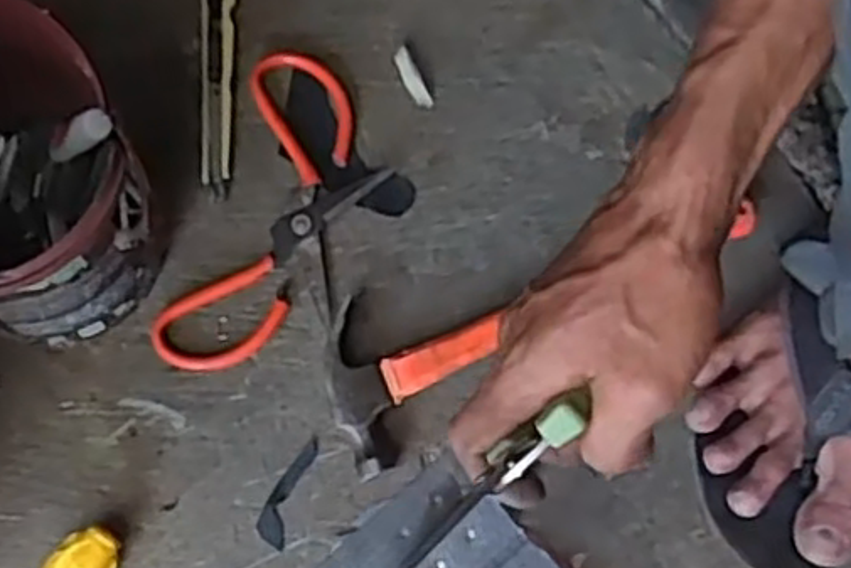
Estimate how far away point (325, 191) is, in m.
0.616
